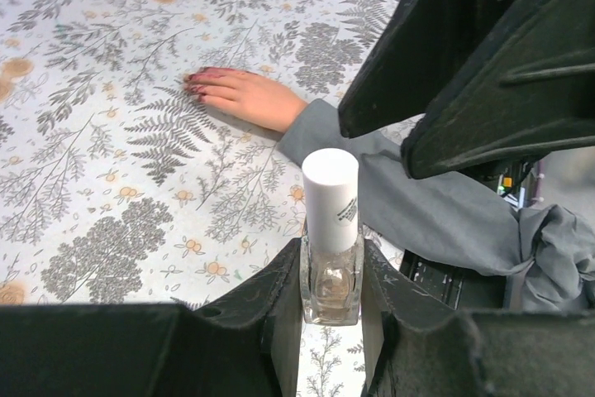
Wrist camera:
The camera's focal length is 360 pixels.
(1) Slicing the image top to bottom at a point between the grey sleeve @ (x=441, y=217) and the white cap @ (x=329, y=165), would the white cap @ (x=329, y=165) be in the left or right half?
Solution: left
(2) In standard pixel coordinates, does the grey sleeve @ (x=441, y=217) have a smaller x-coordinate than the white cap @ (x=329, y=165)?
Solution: no
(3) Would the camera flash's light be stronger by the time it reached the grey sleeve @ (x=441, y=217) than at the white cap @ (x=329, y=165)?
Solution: no
